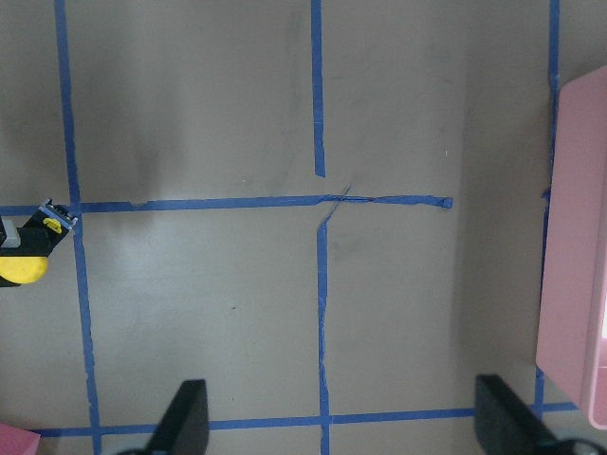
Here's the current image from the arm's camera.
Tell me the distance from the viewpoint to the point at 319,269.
449 mm
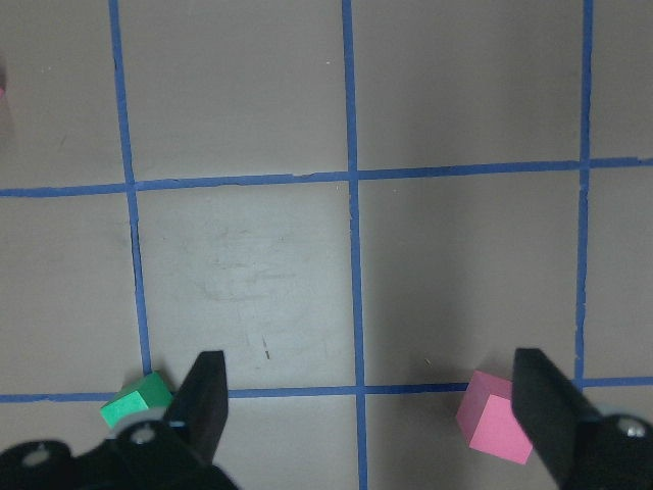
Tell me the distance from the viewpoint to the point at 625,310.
512 mm
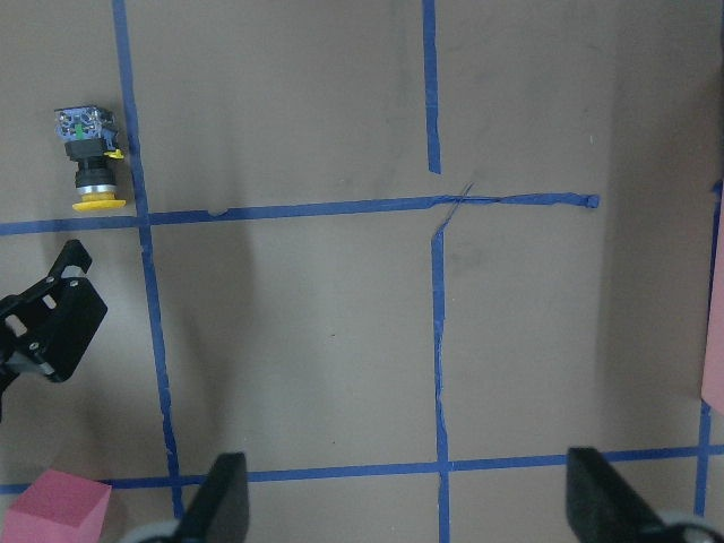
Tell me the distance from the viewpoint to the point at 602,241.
436 mm
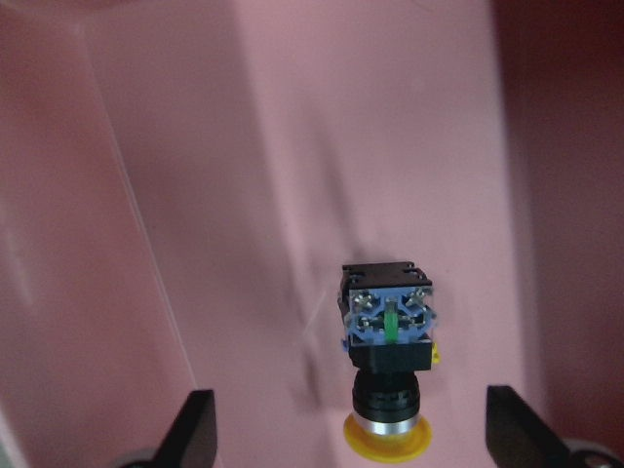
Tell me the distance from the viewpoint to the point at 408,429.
187 mm
